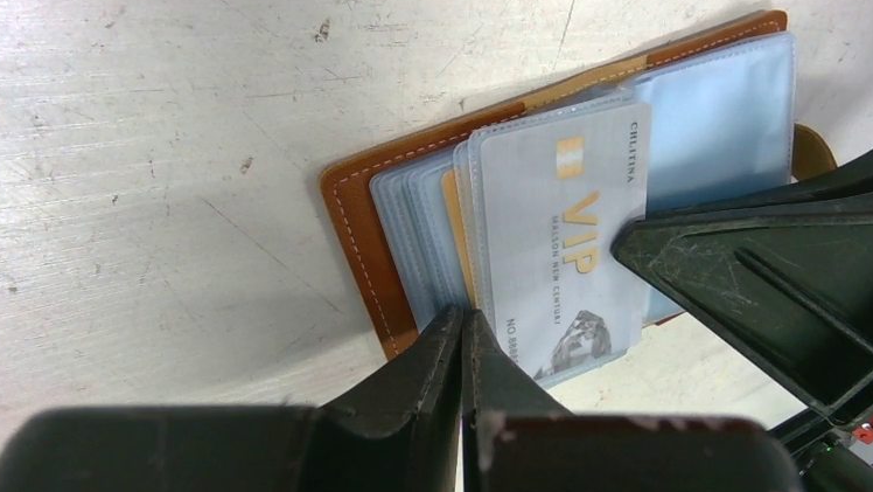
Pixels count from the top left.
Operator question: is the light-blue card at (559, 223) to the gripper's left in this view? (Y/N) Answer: N
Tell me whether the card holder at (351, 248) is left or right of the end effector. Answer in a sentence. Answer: For the card holder at (351, 248), it's left.
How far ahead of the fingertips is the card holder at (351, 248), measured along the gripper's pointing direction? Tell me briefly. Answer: About 0.5 cm along the axis.
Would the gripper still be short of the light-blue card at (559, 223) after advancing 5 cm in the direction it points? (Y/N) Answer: N
